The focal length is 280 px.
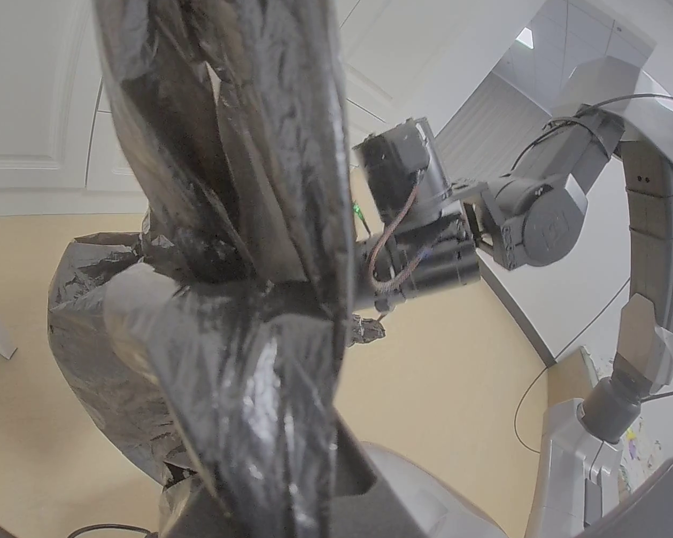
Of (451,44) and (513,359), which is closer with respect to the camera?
(451,44)

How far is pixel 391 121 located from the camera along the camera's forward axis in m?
0.85

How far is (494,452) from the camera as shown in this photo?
85.7cm

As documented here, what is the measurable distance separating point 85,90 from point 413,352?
1.08 metres

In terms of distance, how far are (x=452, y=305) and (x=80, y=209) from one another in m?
1.52

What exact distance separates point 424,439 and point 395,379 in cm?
19.1

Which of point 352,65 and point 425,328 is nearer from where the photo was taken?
point 352,65

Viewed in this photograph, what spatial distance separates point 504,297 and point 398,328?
1538mm

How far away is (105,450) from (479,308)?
1809mm

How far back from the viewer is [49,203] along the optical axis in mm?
372

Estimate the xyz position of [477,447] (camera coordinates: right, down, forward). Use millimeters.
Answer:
(496, 609, 821)

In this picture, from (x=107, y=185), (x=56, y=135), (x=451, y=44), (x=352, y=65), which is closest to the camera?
(x=56, y=135)

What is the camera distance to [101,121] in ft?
1.10

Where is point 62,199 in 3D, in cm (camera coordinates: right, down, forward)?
(-55.9, -13.6, 38.8)

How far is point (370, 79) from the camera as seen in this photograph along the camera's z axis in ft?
2.11

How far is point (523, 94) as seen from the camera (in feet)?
13.82

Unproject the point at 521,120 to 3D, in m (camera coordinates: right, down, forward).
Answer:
(3.632, -2.705, 4.383)

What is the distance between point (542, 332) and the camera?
6.150ft

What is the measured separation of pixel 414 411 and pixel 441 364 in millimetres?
294

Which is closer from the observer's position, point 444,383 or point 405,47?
point 405,47

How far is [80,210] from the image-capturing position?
0.44 m

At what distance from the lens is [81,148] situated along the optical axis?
343mm

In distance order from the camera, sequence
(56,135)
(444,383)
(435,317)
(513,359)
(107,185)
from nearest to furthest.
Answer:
(56,135)
(107,185)
(444,383)
(435,317)
(513,359)
